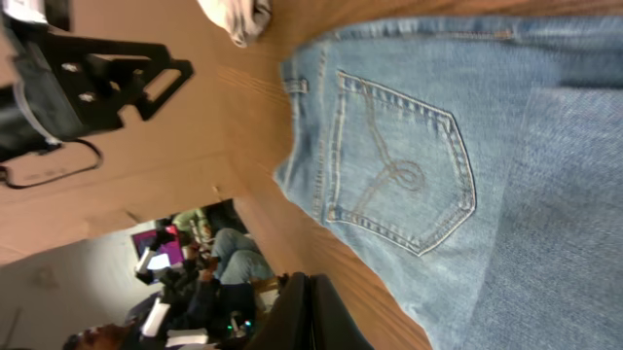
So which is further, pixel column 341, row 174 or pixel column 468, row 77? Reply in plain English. Pixel column 341, row 174, I'd say.
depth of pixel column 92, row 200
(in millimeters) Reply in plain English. Somewhere near 798 millimeters.
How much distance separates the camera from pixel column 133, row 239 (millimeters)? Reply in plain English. I'd say 2814 millimeters.
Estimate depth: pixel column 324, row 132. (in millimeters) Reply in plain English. It's 312 millimeters away.
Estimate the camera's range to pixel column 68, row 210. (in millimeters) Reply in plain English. Looks like 779 millimeters.
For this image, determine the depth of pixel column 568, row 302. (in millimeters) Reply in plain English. Roughly 166 millimeters from the viewpoint.
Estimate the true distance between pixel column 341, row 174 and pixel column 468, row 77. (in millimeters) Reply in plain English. That's roughly 150 millimeters.
